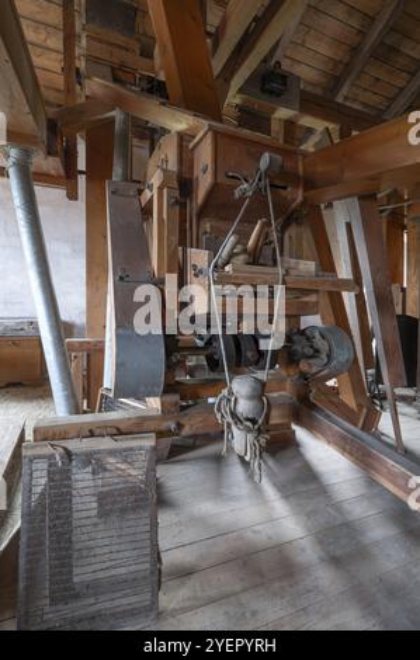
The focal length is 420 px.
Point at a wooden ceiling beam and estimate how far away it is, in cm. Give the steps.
Position in the image: (313, 111)
Edge pixels: (232, 101), (382, 121)
Apparent size = √((382 - 232)² + (121 - 101)²) = 151 px
Real size ≈ 112.0 cm
Depth = focal length · real size / apparent size = 420 · 112.0 / 151 = 311.5 cm
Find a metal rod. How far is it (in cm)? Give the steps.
Position in the image: (42, 281)
Edge pixels: (14, 146), (68, 413)
Apparent size = √((68 - 14)² + (413 - 146)²) = 272 px
Real size ≈ 156.7 cm
Depth = focal length · real size / apparent size = 420 · 156.7 / 272 = 242.0 cm
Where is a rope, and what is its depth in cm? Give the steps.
Position in the image: (226, 395)
Edge pixels: (254, 479), (257, 173)
Apparent size = √((257 - 254)² + (479 - 173)²) = 306 px
Real size ≈ 109.7 cm
Depth = focal length · real size / apparent size = 420 · 109.7 / 306 = 150.6 cm
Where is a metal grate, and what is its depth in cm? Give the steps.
Position in the image: (89, 535)
Edge pixels: (82, 629), (94, 438)
Apparent size = √((94 - 82)² + (629 - 438)²) = 191 px
Real size ≈ 65.9 cm
Depth = focal length · real size / apparent size = 420 · 65.9 / 191 = 144.9 cm
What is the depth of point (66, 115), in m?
2.74
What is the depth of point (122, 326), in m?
1.83
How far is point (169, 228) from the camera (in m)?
1.98
